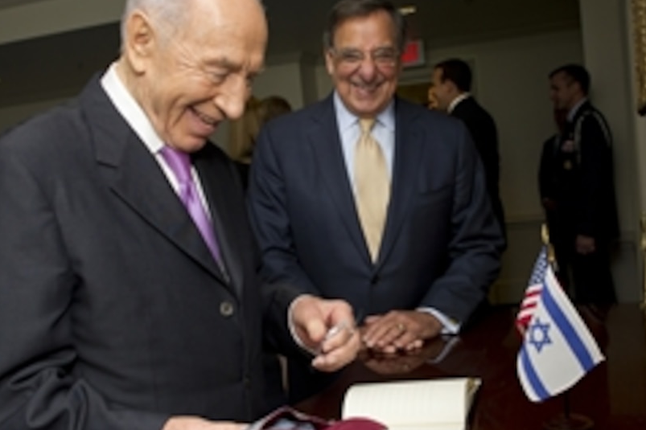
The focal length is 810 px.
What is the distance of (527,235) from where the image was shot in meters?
9.04

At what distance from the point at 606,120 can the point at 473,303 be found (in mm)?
4495

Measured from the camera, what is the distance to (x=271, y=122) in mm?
2371

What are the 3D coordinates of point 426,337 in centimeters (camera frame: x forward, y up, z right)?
(190, -29, 24)

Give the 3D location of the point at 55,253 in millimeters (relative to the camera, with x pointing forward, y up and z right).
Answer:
(1124, -54, -375)

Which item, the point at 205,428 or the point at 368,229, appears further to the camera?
the point at 368,229

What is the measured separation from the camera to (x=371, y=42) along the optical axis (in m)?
2.14

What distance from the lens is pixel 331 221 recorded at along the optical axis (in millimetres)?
2165

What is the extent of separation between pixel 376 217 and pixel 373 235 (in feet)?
0.16

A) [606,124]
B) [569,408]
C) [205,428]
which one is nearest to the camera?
[205,428]

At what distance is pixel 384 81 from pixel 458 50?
736 cm

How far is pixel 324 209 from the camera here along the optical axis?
85.5 inches

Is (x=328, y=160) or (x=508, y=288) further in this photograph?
(x=508, y=288)

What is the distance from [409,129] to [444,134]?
10cm

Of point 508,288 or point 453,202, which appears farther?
point 508,288

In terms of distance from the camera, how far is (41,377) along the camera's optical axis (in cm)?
108

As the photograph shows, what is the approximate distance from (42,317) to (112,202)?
21 cm

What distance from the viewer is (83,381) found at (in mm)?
1105

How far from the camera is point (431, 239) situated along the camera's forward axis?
7.15 ft

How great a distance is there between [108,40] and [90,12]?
3.21 ft

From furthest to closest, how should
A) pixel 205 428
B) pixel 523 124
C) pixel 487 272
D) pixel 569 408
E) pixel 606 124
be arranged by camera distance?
pixel 523 124 > pixel 606 124 > pixel 487 272 > pixel 569 408 > pixel 205 428

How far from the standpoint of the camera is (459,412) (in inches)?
48.0

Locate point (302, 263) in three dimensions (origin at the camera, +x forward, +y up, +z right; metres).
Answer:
(2.25, -0.13, -0.06)
